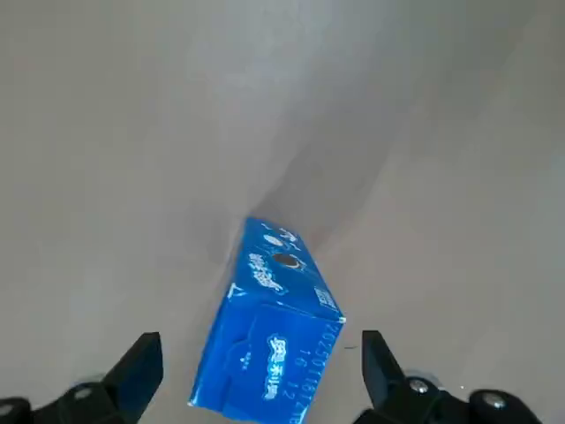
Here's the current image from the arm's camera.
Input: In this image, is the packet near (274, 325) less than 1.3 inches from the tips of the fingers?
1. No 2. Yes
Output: 2
